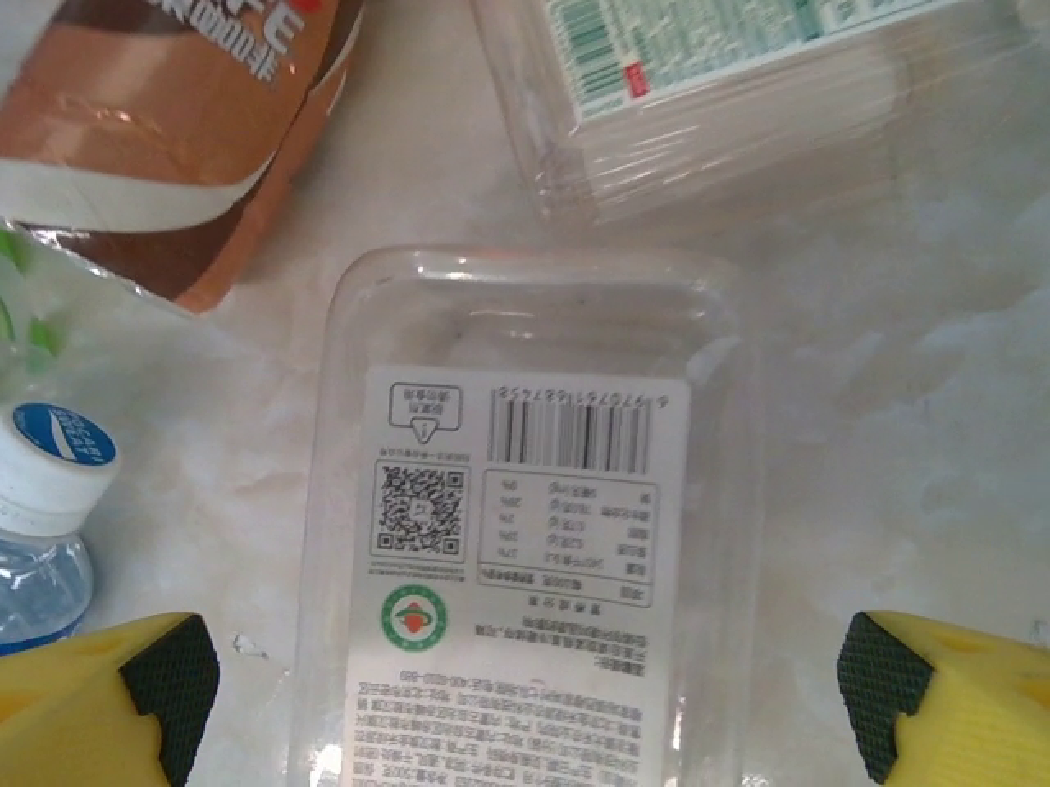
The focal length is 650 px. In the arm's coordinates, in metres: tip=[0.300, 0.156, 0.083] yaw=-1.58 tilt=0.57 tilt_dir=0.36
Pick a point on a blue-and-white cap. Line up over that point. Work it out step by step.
Blue-and-white cap: pixel (50, 459)
Going straight down, the gripper lands at: (558, 605)
Error right in the picture ≈ -0.125 m
Error up in the picture ≈ 0.027 m
Picture right, in the arm's axes = (cos(yaw), sin(yaw)) = (cos(-1.58), sin(-1.58)) = (-0.009, -1.000)
Picture up, in the arm's axes = (-sin(yaw), cos(yaw)) = (1.000, -0.009)
Move = error right × picture right + error up × picture up = -0.125 × (-0.009, -1.000) + 0.027 × (1.000, -0.009) = (0.028, 0.125) m
New position = tip + move = (0.300, 0.156) + (0.028, 0.125) = (0.328, 0.281) m
Length of the move = √(0.028² + 0.125²) = 0.128 m
Lined up before the move (within 0.02 m)? 0.128 ≥ 0.02, so no
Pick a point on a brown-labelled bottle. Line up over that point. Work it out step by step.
Brown-labelled bottle: pixel (181, 131)
Going straight down, the gripper lands at: (558, 605)
Error right in the picture ≈ -0.081 m
Error up in the picture ≈ 0.097 m
Picture right, in the arm's axes = (cos(yaw), sin(yaw)) = (cos(-1.58), sin(-1.58)) = (-0.009, -1.000)
Picture up, in the arm's axes = (-sin(yaw), cos(yaw)) = (1.000, -0.009)
Move = error right × picture right + error up × picture up = -0.081 × (-0.009, -1.000) + 0.097 × (1.000, -0.009) = (0.098, 0.080) m
New position = tip + move = (0.300, 0.156) + (0.098, 0.080) = (0.398, 0.236) m
Length of the move = √(0.098² + 0.080²) = 0.127 m
Lined up before the move (within 0.02 m)? 0.127 ≥ 0.02, so no
